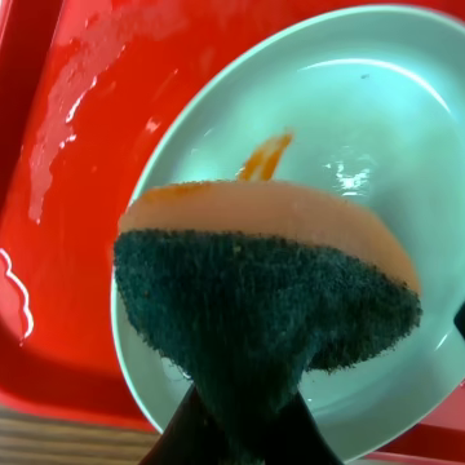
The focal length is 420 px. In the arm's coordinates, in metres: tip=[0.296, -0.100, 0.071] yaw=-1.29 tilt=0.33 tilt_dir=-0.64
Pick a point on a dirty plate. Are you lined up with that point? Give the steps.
Dirty plate: at (393, 92)
Spot straight below the gripper: (191, 264)
Gap right in the picture ≈ 0.078 m
Gap up in the picture ≈ 0.068 m
Picture right, in the arm's axes = (cos(yaw), sin(yaw)) = (cos(-1.29), sin(-1.29)) = (0.277, -0.961)
Picture up, in the arm's axes = (-sin(yaw), cos(yaw)) = (0.961, 0.277)
Move = gap right × picture right + gap up × picture up = 0.078 × (0.277, -0.961) + 0.068 × (0.961, 0.277) = (0.087, -0.056) m
Goal = tip + move = (0.296, -0.100) + (0.087, -0.056) = (0.383, -0.156) m
Length of the move = √(0.087² + (-0.056)²) = 0.103 m
Lined up (within 0.02 m)? 0.103 ≥ 0.02, so no
